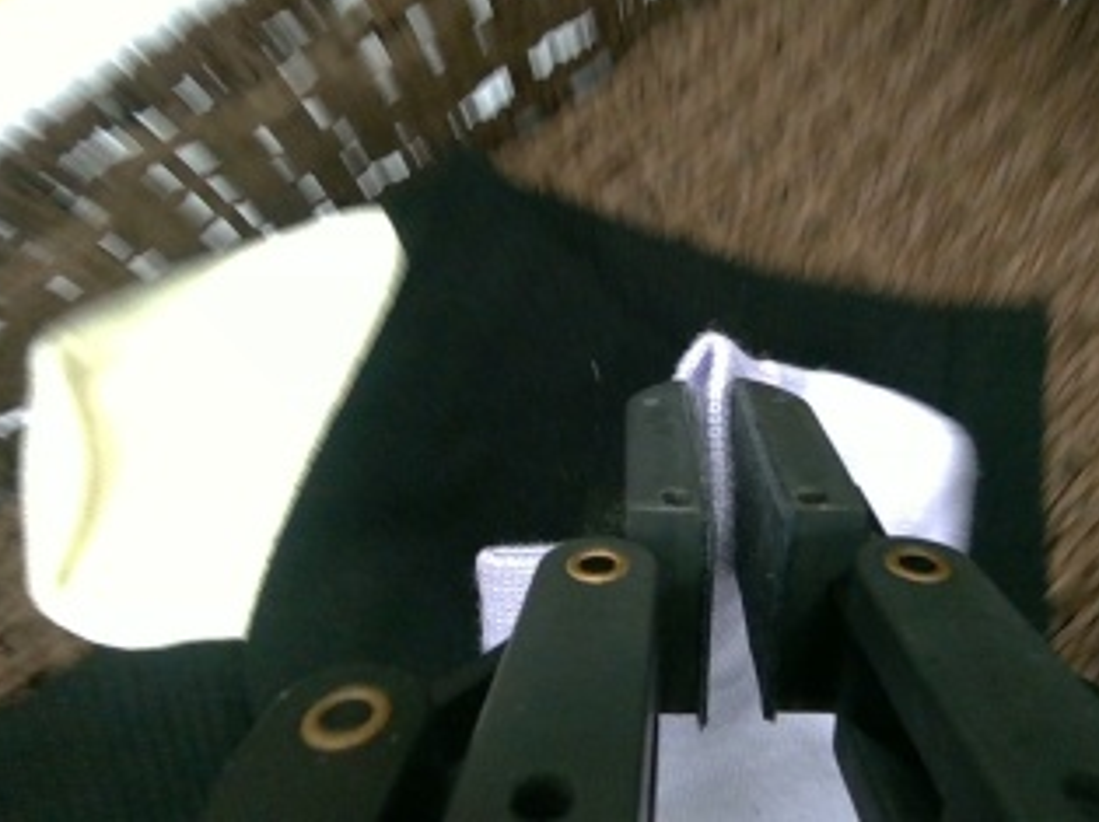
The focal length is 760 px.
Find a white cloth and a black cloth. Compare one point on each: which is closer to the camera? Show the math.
White cloth: pixel (194, 376), depth ~ 15.3 cm
Black cloth: pixel (554, 306), depth ~ 11.4 cm
Comparison: 11.4 < 15.3
Closer: black cloth
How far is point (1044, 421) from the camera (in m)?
0.15
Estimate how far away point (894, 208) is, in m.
0.17
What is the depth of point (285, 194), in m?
0.16
